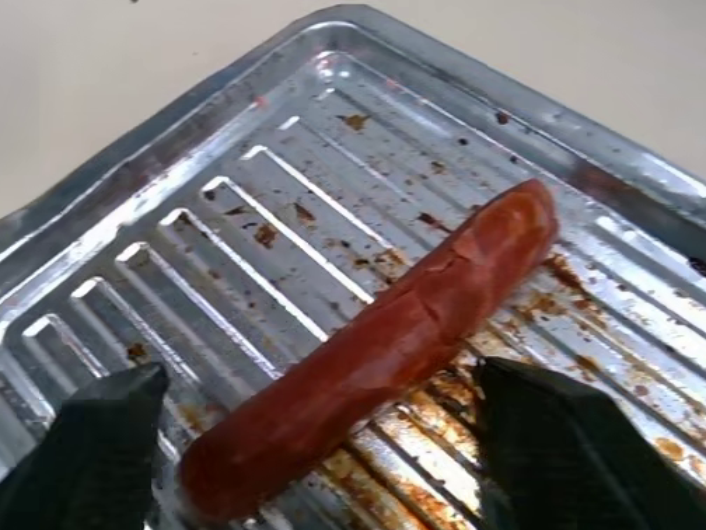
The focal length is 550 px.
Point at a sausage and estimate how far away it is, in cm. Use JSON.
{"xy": [409, 333], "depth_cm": 10.2}
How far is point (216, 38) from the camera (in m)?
0.179
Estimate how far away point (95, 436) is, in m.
0.069
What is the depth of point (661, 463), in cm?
6.4
